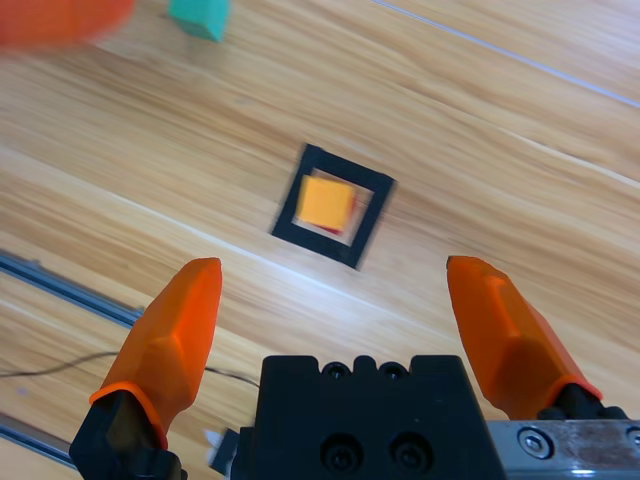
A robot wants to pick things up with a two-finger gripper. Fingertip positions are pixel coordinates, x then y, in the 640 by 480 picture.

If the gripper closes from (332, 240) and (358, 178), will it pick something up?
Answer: Yes

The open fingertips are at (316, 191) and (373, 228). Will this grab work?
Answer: No

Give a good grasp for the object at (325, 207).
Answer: [[294, 196], [360, 211]]

